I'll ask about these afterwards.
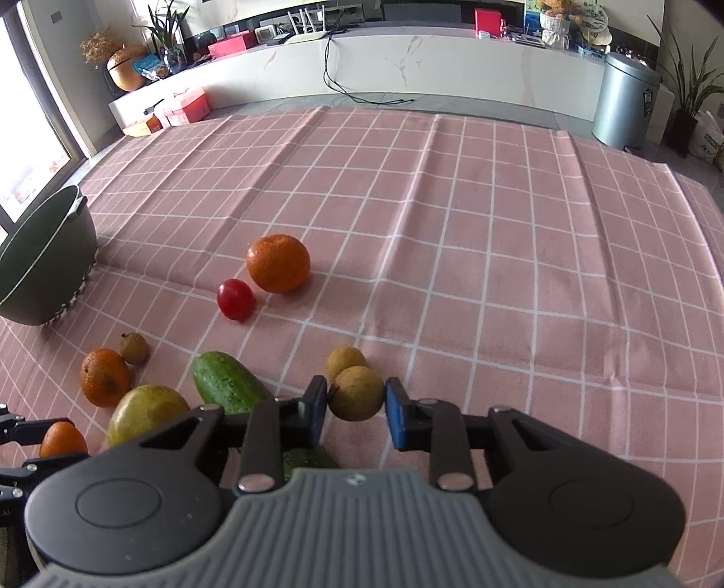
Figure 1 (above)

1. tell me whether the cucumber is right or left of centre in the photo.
left
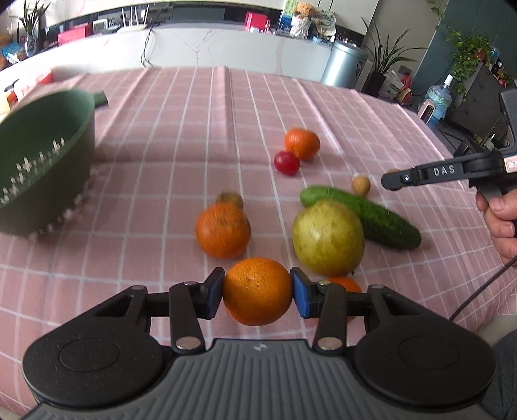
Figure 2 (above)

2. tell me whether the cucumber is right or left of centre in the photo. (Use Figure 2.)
right
